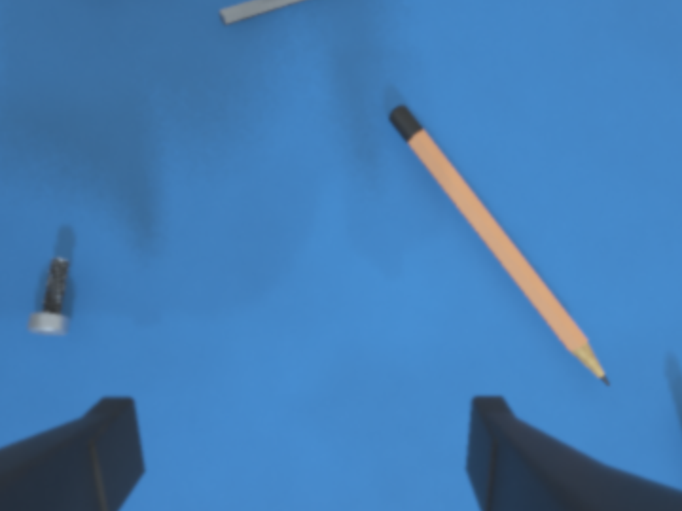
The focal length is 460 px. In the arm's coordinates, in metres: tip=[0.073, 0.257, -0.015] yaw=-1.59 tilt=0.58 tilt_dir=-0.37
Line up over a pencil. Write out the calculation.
Pencil: at (495, 237)
Going straight down, the gripper lands at: (287, 429)
Offset right in the image: about 0.071 m
Offset up in the image: about 0.065 m
Image right, in the arm's axes = (cos(yaw), sin(yaw)) = (cos(-1.59), sin(-1.59)) = (-0.019, -1.000)
Image up, in the arm's axes = (-sin(yaw), cos(yaw)) = (1.000, -0.019)
Move = offset right * image right + offset up * image up = 0.071 * (-0.019, -1.000) + 0.065 * (1.000, -0.019) = (0.064, -0.072) m
Target = tip + move = (0.073, 0.257) + (0.064, -0.072) = (0.137, 0.185) m
Length of the move = sqrt(0.064^2 + (-0.072)^2) = 0.096 m
Lined up before the move (within 0.02 m)? 0.096 >= 0.02, so no
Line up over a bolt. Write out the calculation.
Bolt: at (52, 301)
Going straight down, the gripper lands at: (287, 429)
Offset right in the image: about -0.066 m
Offset up in the image: about 0.035 m
Image right, in the arm's axes = (cos(yaw), sin(yaw)) = (cos(-1.59), sin(-1.59)) = (-0.019, -1.000)
Image up, in the arm's axes = (-sin(yaw), cos(yaw)) = (1.000, -0.019)
Move = offset right * image right + offset up * image up = -0.066 * (-0.019, -1.000) + 0.035 * (1.000, -0.019) = (0.036, 0.065) m
Target = tip + move = (0.073, 0.257) + (0.036, 0.065) = (0.109, 0.322) m
Length of the move = sqrt(0.036^2 + 0.065^2) = 0.074 m
Lined up before the move (within 0.02 m)? 0.074 >= 0.02, so no
